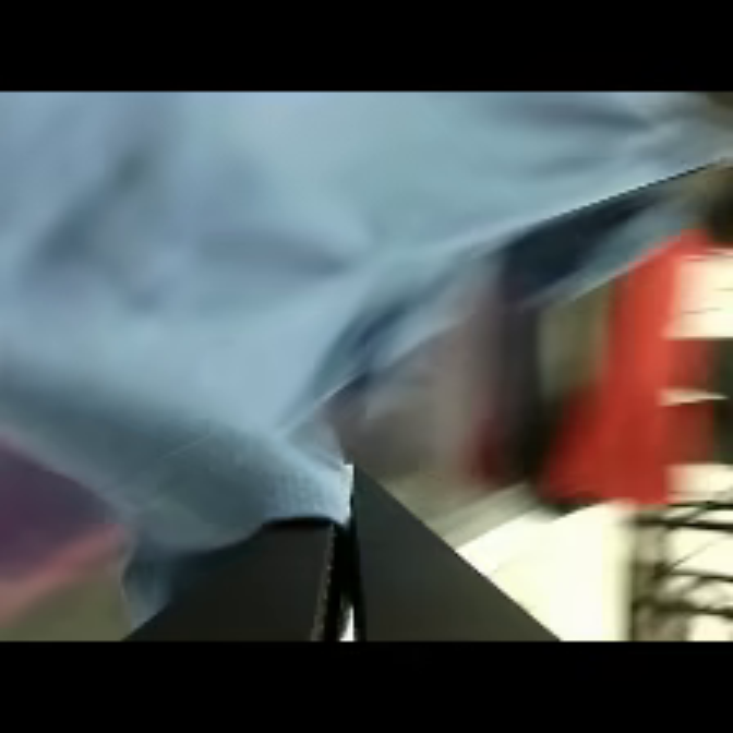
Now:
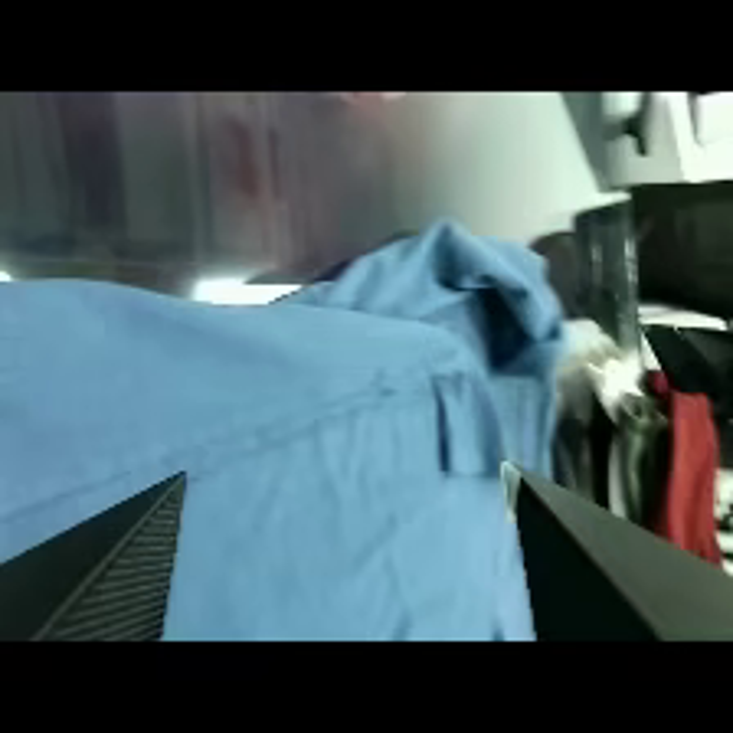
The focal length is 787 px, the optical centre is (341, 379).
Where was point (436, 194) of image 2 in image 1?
out of view
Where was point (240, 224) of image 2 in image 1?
out of view
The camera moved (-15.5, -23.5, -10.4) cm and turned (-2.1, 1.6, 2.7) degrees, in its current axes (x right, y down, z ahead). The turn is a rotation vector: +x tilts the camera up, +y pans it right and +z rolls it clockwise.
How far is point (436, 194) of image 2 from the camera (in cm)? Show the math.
Match in image 1: out of view, so can't triangulate
Depth ≈ 58.2 cm
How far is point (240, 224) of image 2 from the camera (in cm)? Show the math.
Match in image 1: out of view, so can't triangulate
Depth ≈ 38.6 cm
